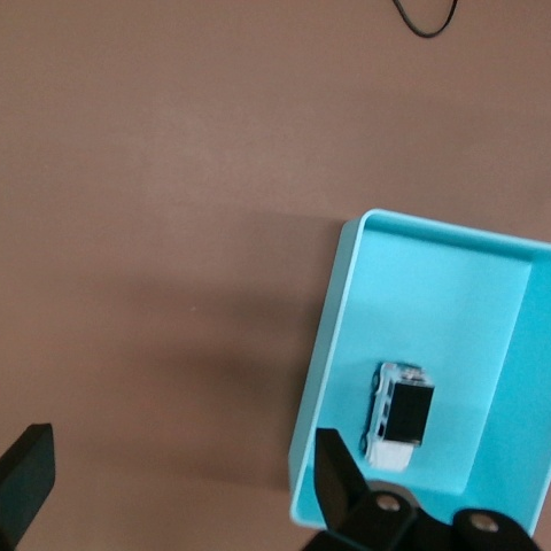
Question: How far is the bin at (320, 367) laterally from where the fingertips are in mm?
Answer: Roughly 117 mm right for the bin at (320, 367).

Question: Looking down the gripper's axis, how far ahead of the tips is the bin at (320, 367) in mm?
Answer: Roughly 274 mm ahead of the tips.

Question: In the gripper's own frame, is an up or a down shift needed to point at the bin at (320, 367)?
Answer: The gripper should go down.

